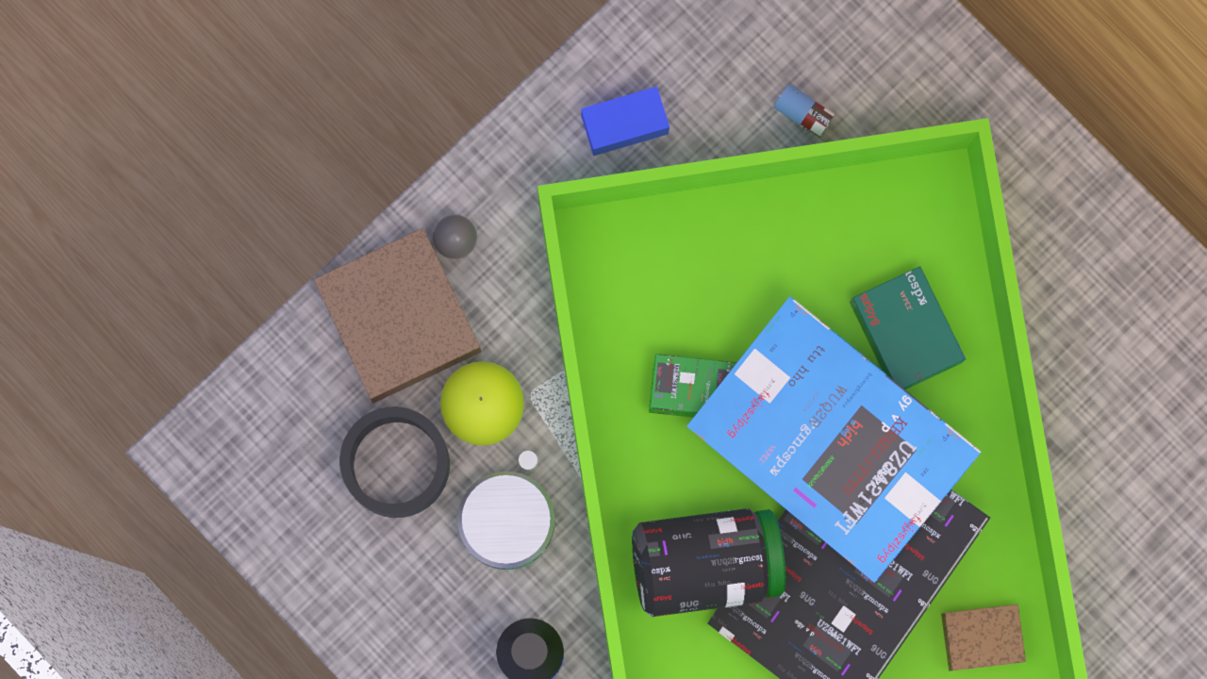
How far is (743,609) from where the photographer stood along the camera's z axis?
2.418 meters

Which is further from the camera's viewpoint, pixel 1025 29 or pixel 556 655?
pixel 1025 29

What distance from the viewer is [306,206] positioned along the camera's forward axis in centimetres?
321.5

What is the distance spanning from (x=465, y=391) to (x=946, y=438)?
1.363 feet

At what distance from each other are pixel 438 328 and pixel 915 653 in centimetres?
50.7

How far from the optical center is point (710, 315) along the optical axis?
2478mm

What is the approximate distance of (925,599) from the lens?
93.09 inches

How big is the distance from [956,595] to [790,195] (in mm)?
386

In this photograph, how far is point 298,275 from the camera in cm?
320.4

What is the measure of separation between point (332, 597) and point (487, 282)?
1.024 feet

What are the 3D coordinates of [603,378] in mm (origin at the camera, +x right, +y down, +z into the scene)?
(0, 35, 2470)

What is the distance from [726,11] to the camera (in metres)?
2.519

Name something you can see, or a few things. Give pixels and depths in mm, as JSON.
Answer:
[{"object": "jar", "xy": [708, 561], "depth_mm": 2333}, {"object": "cap", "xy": [528, 461], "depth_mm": 2430}]

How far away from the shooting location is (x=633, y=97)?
8.121 ft

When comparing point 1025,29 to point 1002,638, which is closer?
point 1002,638

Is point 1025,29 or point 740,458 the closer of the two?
point 740,458

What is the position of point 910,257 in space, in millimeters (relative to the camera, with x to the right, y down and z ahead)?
(275, -73, 2488)

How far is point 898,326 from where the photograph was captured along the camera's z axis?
244.8cm
